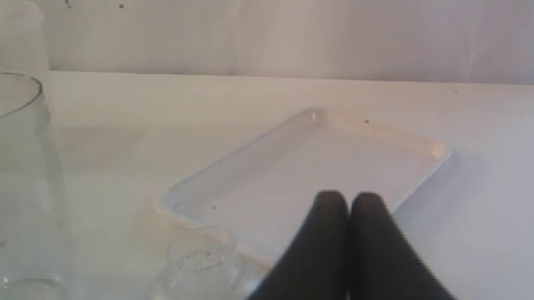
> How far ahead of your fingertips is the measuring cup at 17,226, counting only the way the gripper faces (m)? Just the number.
0.190
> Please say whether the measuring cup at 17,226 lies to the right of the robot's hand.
no
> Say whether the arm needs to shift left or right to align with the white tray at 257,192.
left
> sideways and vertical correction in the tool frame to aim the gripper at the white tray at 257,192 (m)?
0.072 to the left, 0.185 down
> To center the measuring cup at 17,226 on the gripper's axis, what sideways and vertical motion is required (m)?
0.185 to the left, 0.114 down
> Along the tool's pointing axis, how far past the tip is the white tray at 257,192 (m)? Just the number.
0.350
